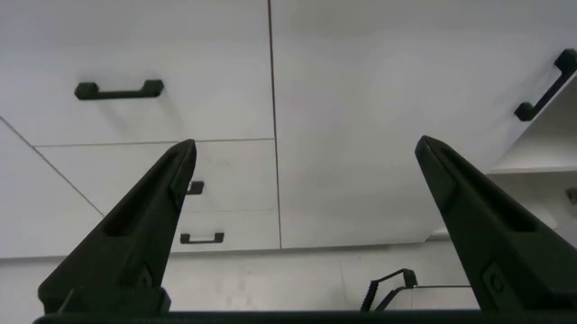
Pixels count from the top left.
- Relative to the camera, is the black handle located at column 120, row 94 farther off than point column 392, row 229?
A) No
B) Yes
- A)
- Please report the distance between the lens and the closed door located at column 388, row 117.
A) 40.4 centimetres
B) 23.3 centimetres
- A)
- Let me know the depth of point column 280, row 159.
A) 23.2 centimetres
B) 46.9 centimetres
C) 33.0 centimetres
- B)
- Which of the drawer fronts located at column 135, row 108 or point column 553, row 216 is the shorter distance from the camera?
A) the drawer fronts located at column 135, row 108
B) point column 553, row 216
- A)
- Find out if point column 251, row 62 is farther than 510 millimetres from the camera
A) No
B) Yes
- A)
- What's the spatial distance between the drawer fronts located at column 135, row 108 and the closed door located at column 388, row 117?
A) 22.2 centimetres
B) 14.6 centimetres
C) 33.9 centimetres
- C)
